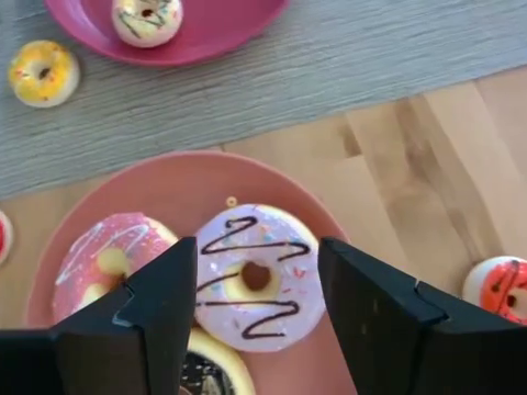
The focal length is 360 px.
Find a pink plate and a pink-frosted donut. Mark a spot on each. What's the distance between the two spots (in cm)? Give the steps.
Pink plate: at (178, 185), depth ≈ 22.9 cm
Pink-frosted donut: at (126, 240), depth ≈ 19.9 cm
Gap in the image plane ≈ 4.0 cm
Depth gap = 22.9 − 19.9 = 3.0 cm
Distance = √(gap in the image plane² + depth gap²) = √(4.0² + 3.0²) = 5.0 cm
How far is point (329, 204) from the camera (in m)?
0.235
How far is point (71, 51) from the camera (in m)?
0.269
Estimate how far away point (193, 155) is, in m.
0.217
